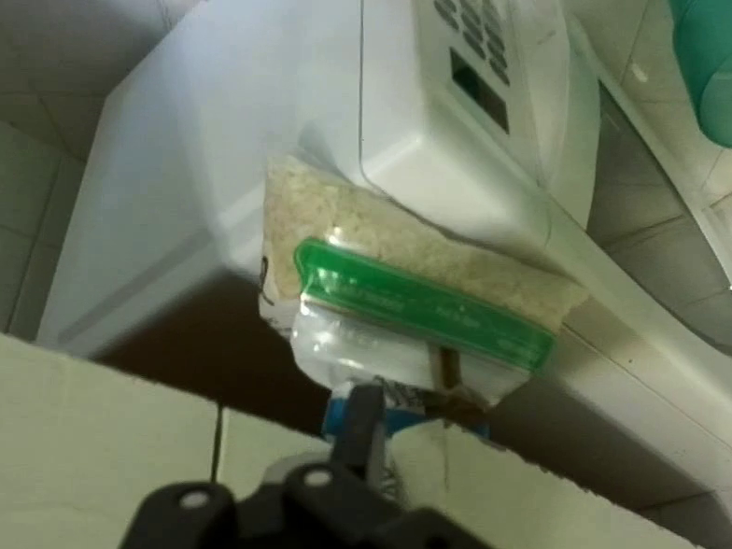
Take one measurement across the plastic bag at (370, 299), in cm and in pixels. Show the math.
Actual span ≈ 11.4 cm
Edges: (264, 252), (533, 373)
Apparent span = √((533 - 264)² + (373 - 252)²) = 295 px
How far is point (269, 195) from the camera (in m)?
0.249
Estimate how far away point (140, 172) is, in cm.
43.2
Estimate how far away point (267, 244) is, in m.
0.250
